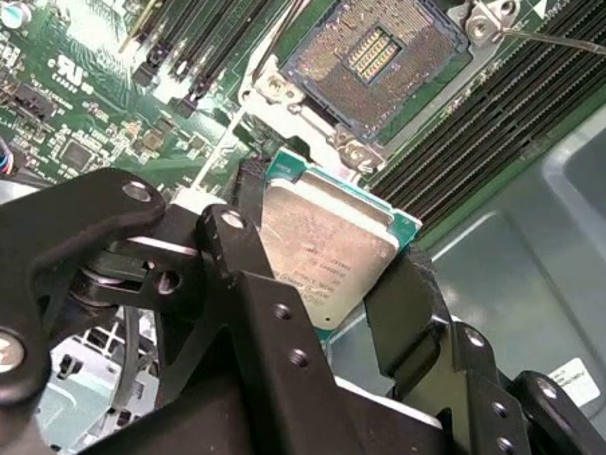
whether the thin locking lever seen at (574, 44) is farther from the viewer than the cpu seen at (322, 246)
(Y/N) Y.
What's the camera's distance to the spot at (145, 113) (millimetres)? It's about 235mm away.
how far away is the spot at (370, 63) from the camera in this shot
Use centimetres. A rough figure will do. Around 22cm.
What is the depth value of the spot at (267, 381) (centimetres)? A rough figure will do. 7cm from the camera.
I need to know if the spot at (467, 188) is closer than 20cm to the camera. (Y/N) N.
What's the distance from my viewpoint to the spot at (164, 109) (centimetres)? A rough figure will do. Depth: 23cm.
